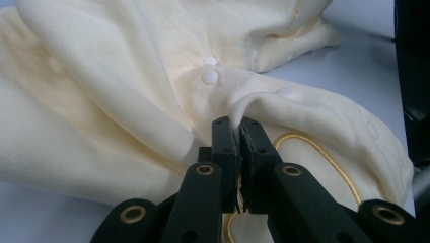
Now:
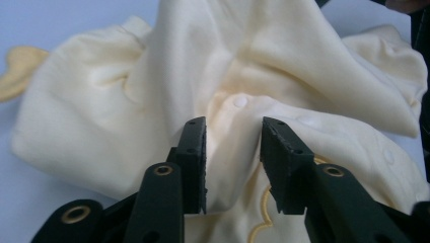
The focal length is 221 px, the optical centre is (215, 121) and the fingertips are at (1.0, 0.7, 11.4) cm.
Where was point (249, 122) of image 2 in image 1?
[227, 103]
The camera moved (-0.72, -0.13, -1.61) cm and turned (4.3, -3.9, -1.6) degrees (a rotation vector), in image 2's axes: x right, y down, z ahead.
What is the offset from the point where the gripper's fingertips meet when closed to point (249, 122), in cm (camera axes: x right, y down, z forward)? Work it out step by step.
In image 1: (227, 103)
Lens distortion: small
With the camera's turn undone = (227, 103) rotated by (-4.3, 3.9, 1.6) degrees = (242, 120)
Shift in x = 242 - 249 = -7 px, too small to triangulate
Depth by eye ≈ 12.2 cm
Right of the camera = (x - centre x) * depth / focal length = (249 - 215) * 12.2 / 221 = 1.9 cm
Down from the camera = (y - centre y) * depth / focal length = (122 - 121) * 12.2 / 221 = 0.1 cm
Offset = (right, down, depth) - fingertips = (1.9, 0.1, 12.2) - (1.0, 0.7, 11.4) = (0.9, -0.6, 0.8) cm
Between the fingers? maybe
